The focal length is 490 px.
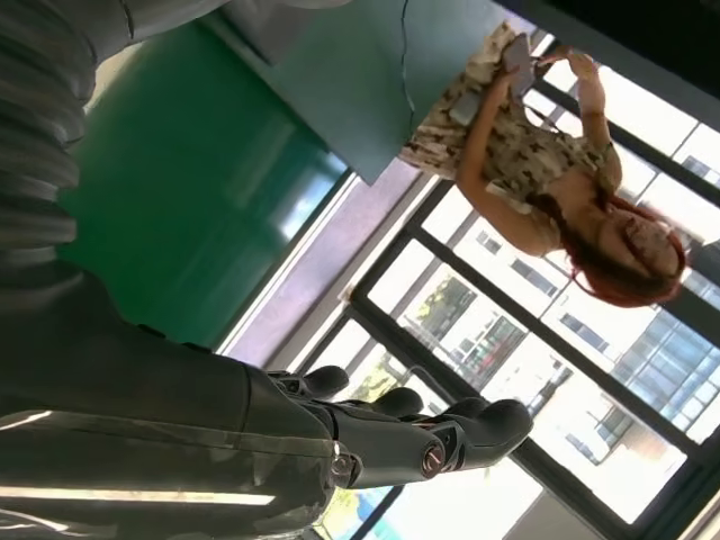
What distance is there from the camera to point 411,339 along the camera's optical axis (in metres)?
2.796

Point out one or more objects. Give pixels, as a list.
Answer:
- person (556, 169)

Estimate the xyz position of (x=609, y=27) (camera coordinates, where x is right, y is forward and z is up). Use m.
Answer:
(0.177, 0.329, 0.172)

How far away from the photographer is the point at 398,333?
2821 mm

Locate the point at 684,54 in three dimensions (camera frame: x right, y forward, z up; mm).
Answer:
(215, 302, 143)

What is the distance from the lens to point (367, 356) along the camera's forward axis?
286.9 centimetres

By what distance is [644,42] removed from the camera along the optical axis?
316mm

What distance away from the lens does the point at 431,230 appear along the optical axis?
2.872 meters

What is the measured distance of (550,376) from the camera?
251.2 centimetres

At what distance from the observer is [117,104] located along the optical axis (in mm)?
440

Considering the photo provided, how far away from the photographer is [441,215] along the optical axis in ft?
9.424
